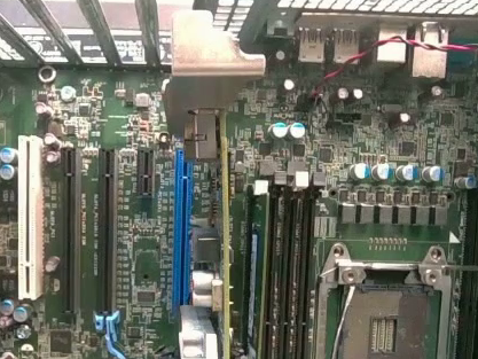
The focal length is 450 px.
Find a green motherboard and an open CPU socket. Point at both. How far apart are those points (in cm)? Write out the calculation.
Green motherboard: at (136, 281), depth ≈ 25.2 cm
Open CPU socket: at (385, 327), depth ≈ 25.5 cm
Gap across the image ≈ 14.4 cm
Depth gap = 25.5 − 25.2 = 0.3 cm
Distance = √(gap across the image² + depth gap²) = √(14.4² + 0.3²) = 14.4 cm
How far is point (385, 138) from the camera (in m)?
0.248
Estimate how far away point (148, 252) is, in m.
0.251
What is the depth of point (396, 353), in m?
0.256
